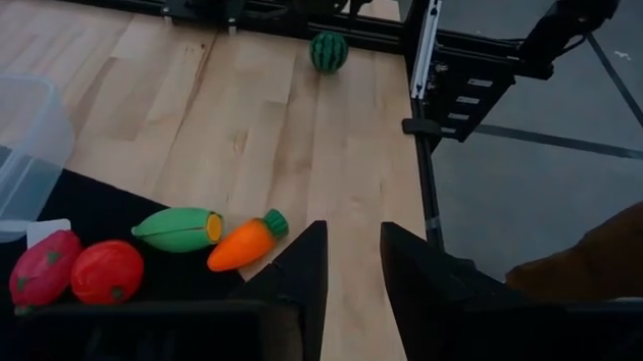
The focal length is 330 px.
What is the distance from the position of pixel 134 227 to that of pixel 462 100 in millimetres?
617

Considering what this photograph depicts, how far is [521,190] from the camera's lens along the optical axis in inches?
62.41

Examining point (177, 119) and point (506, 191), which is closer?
point (177, 119)

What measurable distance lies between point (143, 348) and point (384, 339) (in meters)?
0.352

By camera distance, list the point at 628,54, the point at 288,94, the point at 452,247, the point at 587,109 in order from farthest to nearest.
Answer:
the point at 628,54 > the point at 587,109 > the point at 452,247 > the point at 288,94

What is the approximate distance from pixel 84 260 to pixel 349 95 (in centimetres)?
40.7

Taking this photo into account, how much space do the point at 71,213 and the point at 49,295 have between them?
0.101 metres

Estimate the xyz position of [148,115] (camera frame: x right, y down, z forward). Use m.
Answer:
(-0.238, -0.089, 0.456)

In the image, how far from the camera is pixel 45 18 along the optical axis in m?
0.535

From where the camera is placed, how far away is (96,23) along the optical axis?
1.790 feet

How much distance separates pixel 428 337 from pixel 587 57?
3.101 meters

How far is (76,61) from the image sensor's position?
19.43 inches

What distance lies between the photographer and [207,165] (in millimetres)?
424

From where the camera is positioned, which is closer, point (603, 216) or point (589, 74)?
point (603, 216)

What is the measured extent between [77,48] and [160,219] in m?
0.370

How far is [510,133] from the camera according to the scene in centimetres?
179.1

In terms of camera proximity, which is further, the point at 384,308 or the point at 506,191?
the point at 506,191

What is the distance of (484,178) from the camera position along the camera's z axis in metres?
1.588

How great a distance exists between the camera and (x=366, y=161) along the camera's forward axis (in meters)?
0.464

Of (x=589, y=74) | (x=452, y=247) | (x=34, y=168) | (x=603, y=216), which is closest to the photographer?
(x=34, y=168)

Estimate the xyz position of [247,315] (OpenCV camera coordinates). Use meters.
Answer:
(-0.008, 0.014, 0.035)

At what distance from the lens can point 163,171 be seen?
0.411m

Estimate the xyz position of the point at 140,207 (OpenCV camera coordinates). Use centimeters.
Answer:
(-20.7, 3.1, 37.8)
